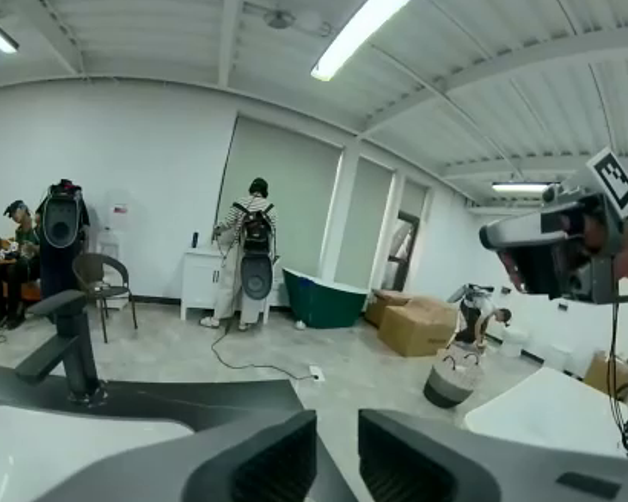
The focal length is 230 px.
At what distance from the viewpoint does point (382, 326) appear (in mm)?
2681

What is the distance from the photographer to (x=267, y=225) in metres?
2.172

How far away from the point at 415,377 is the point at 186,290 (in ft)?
8.083

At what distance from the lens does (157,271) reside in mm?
2505

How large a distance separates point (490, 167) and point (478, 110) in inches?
45.56

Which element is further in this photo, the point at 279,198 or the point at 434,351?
the point at 279,198

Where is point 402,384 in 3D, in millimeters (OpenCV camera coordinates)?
(763, 1147, 1680)

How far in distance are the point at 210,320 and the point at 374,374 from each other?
1.706 m

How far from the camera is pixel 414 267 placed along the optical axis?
13.043ft

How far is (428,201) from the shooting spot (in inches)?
155.81

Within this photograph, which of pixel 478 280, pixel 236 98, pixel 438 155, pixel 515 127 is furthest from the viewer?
pixel 478 280

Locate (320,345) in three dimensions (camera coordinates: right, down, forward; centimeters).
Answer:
(6.2, 97.5, 225.4)

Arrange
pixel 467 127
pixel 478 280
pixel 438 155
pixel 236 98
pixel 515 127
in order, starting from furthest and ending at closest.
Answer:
pixel 478 280
pixel 438 155
pixel 236 98
pixel 467 127
pixel 515 127

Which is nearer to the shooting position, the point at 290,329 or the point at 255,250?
the point at 255,250

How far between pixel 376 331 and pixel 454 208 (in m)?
2.969

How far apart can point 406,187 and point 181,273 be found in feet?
12.056

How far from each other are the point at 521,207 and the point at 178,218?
5300 millimetres

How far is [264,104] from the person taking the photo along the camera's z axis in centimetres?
282.7

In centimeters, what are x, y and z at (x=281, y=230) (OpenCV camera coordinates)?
(-44.3, -28.3, 315.0)

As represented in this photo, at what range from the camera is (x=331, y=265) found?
3352 millimetres

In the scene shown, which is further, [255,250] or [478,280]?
[478,280]

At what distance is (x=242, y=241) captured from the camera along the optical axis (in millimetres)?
2253

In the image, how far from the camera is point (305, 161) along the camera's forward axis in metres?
3.179
